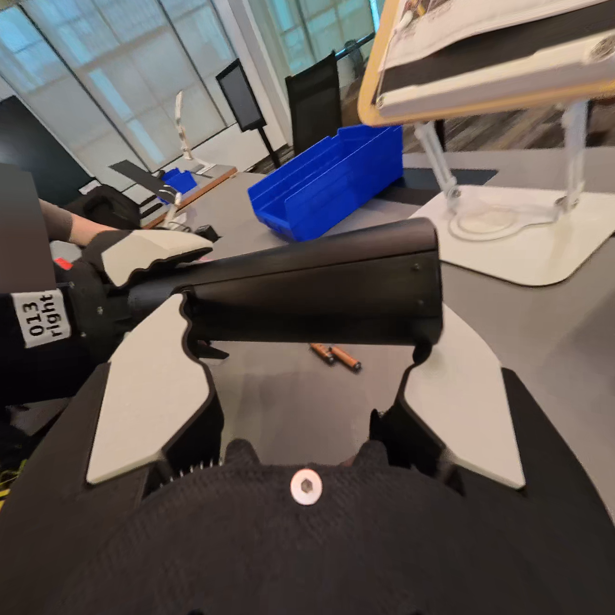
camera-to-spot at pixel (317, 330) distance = 0.10m
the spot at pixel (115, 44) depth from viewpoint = 3.51m
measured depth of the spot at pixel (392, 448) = 0.21m
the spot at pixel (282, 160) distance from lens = 4.40m
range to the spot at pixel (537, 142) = 1.77m
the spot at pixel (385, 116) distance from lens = 0.31m
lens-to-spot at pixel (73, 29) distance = 3.29m
